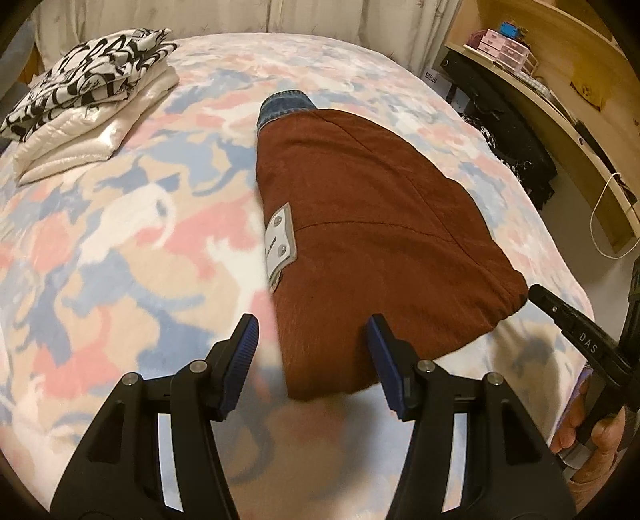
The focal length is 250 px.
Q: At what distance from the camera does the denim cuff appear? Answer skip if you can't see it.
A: ~10.9 inches.
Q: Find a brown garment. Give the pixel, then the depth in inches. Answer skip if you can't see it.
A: [380, 220], 7.7 inches
